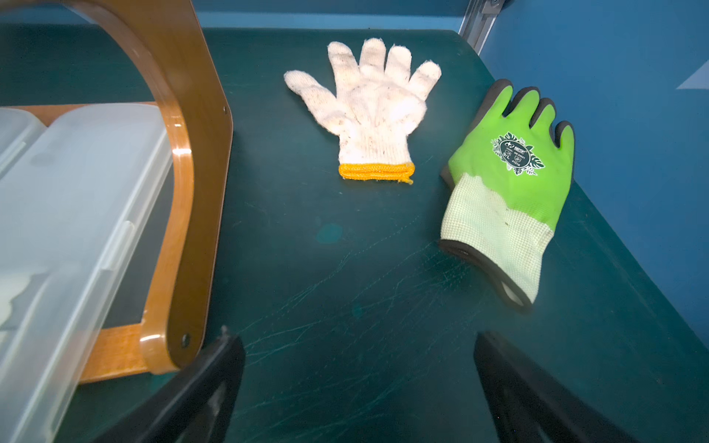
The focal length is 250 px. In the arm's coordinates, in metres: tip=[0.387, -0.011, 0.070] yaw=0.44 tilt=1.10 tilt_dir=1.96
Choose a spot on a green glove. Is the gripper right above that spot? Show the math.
Green glove: pixel (506, 184)
Going straight down, the gripper lands at: (353, 378)
Error right in the image ≈ 0.126 m
Error up in the image ≈ 0.129 m
Image right, in the arm's axes = (cos(yaw), sin(yaw)) = (cos(0.44), sin(0.44)) = (0.905, 0.426)
Image up, in the arm's axes = (-sin(yaw), cos(yaw)) = (-0.426, 0.905)
Move = error right · image right + error up · image up = 0.126 · (0.905, 0.426) + 0.129 · (-0.426, 0.905) = (0.059, 0.170) m
Goal = tip + move = (0.387, -0.011) + (0.059, 0.170) = (0.446, 0.159) m
Distance to move = √(0.059² + 0.170²) = 0.180 m
Lined up (within 0.02 m)? 0.180 ≥ 0.02, so no
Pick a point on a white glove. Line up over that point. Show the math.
White glove: pixel (368, 111)
Going straight down, the gripper lands at: (353, 378)
Error right in the image ≈ 0.014 m
Error up in the image ≈ 0.220 m
Image right, in the arm's axes = (cos(yaw), sin(yaw)) = (cos(0.44), sin(0.44)) = (0.905, 0.426)
Image up, in the arm's axes = (-sin(yaw), cos(yaw)) = (-0.426, 0.905)
Move = error right · image right + error up · image up = 0.014 · (0.905, 0.426) + 0.220 · (-0.426, 0.905) = (-0.081, 0.205) m
Goal = tip + move = (0.387, -0.011) + (-0.081, 0.205) = (0.306, 0.194) m
Distance to move = √((-0.081)² + 0.205²) = 0.220 m
Lined up to begin with (within 0.02 m)? 0.220 ≥ 0.02, so no
